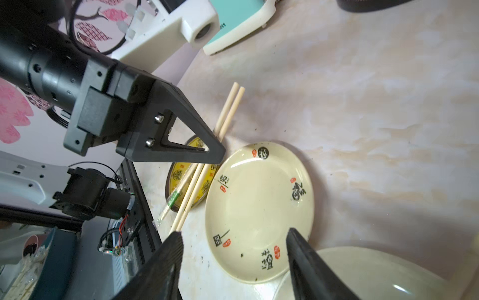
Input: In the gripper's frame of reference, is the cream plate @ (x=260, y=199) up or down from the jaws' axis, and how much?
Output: 6.6 cm down
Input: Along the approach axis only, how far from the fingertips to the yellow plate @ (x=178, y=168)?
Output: Approximately 24.4 cm
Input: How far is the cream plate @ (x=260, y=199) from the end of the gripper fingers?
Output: Approximately 12.4 cm
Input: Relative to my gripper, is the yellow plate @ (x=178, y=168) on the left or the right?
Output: Left
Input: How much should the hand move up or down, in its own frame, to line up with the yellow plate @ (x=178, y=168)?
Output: 12.0 cm down
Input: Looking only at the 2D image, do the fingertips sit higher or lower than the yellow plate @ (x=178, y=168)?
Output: Lower
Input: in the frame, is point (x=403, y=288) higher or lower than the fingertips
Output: Lower
